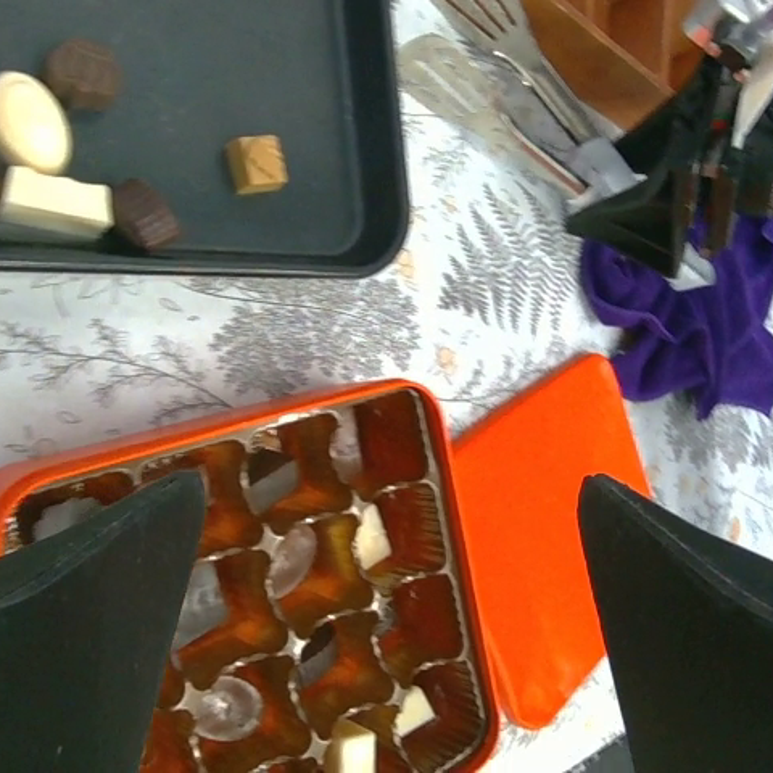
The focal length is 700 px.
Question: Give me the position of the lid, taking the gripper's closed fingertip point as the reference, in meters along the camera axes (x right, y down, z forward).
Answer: (0.100, 0.010, 0.288)

